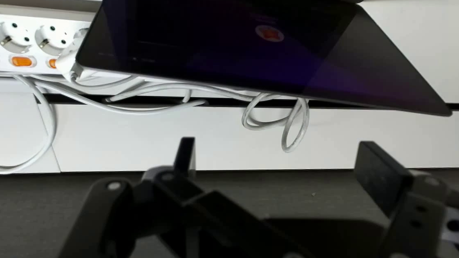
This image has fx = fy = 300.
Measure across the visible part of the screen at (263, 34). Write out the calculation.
Physical size ≈ 29.8 cm
Edges: (98, 12), (403, 54)
Size in the image = √((403 − 98)² + (54 − 12)²) = 308 px
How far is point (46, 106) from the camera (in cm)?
44.5
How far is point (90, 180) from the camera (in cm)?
56.8
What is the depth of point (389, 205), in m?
0.130
